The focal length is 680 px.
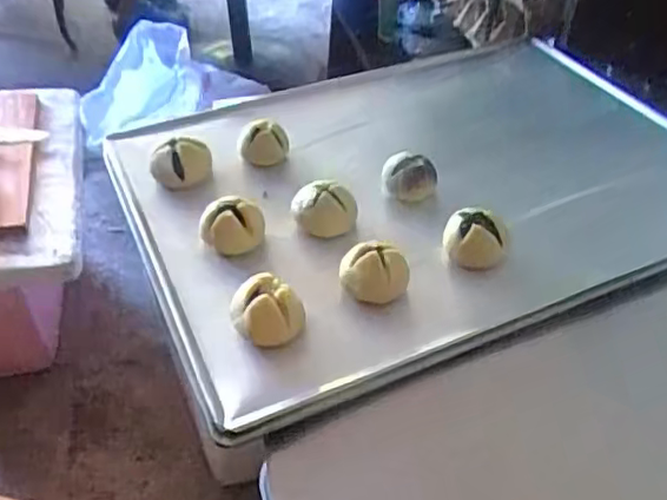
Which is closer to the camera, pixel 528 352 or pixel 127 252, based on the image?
pixel 528 352

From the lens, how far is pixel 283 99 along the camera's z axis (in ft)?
2.136

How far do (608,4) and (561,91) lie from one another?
126 millimetres

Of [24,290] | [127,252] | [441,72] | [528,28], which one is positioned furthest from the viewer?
[127,252]

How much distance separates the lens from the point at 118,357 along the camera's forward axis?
155.4 centimetres

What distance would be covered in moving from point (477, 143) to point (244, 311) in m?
0.276

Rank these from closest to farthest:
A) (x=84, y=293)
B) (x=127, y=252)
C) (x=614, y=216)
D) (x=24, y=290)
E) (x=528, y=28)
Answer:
(x=614, y=216)
(x=528, y=28)
(x=24, y=290)
(x=84, y=293)
(x=127, y=252)

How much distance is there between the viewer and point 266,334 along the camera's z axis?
1.373 ft

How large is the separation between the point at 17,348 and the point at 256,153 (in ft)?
2.907

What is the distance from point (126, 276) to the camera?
5.438 feet

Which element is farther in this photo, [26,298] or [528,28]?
[26,298]

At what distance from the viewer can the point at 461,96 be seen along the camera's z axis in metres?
0.645

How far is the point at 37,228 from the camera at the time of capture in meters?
1.158

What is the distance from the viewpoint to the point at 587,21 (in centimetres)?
71.1

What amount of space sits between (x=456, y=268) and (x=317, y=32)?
2.473m

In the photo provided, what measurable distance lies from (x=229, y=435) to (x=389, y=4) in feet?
4.814

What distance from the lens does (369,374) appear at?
407mm

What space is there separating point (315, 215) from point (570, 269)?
0.613ft

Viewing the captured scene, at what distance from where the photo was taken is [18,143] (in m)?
1.313

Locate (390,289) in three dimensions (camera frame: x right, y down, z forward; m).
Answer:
(0.038, 0.026, 0.450)

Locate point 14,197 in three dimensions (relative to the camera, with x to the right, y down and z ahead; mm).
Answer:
(-549, -90, 1183)

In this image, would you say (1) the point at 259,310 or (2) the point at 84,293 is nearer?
(1) the point at 259,310

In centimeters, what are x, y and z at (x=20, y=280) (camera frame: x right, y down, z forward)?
(-50.5, 4.9, 110.7)
